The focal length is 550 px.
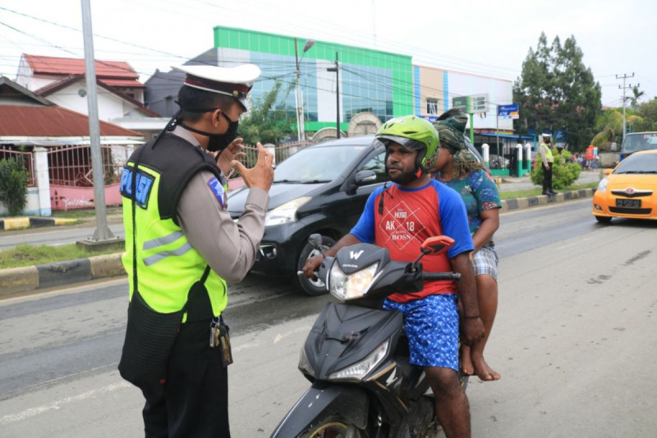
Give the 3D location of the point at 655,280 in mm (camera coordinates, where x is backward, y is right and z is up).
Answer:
(-6285, 3772, -704)

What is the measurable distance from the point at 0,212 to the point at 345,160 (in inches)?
481

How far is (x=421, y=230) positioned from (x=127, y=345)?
4.37 feet

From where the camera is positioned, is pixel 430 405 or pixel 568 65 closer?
pixel 430 405

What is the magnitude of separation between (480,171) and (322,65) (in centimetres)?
4178

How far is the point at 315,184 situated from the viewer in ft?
19.9

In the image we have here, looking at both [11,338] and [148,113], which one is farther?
[148,113]

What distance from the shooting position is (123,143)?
2069cm

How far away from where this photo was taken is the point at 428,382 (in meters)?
2.51

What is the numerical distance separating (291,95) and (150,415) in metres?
40.9

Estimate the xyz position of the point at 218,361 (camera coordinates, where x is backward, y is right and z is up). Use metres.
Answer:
(-1.84, -0.37, -0.48)

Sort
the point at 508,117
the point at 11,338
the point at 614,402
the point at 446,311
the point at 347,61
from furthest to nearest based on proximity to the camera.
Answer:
the point at 347,61 → the point at 508,117 → the point at 11,338 → the point at 614,402 → the point at 446,311

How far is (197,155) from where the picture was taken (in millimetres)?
1716

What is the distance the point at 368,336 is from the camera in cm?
219

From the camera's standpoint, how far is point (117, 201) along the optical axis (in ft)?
59.2

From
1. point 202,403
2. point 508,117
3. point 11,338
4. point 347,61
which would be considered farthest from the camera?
point 347,61

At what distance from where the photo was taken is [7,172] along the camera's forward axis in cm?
1431

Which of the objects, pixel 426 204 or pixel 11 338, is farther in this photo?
pixel 11 338

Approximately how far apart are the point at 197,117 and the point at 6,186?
14972mm

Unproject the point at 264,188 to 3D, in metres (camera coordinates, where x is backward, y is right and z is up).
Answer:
(-1.91, -0.22, 0.11)

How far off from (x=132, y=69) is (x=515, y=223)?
31774 mm

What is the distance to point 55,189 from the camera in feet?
53.0

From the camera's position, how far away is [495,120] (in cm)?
5469
